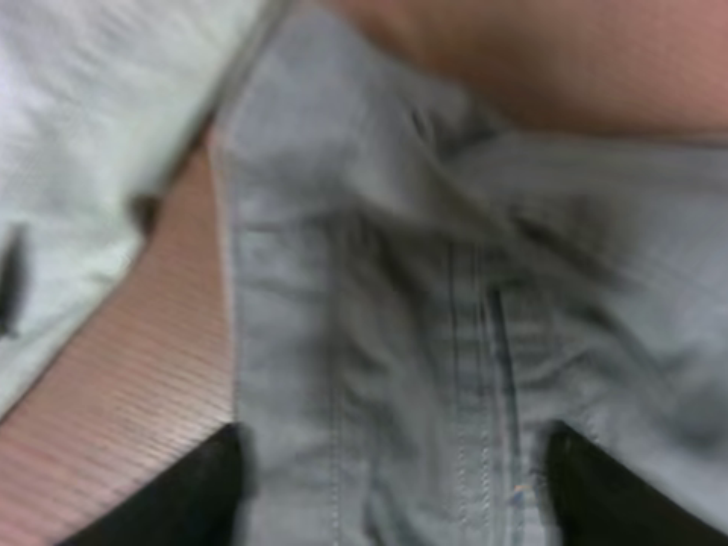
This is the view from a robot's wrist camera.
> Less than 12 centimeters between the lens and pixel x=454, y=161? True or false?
False.
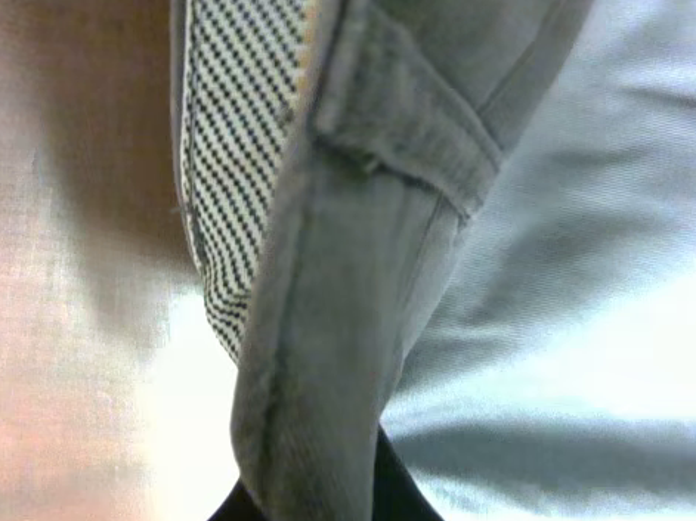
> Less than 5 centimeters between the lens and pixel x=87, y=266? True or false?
False.
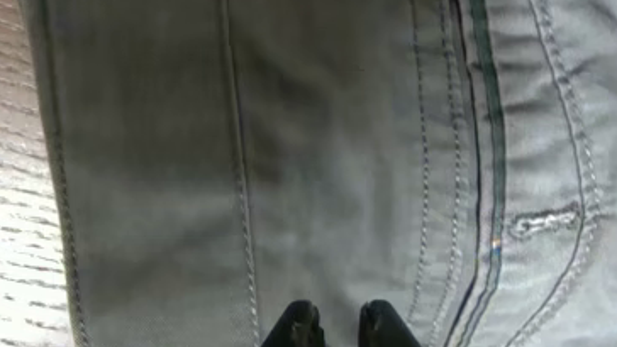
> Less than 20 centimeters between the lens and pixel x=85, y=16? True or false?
True.
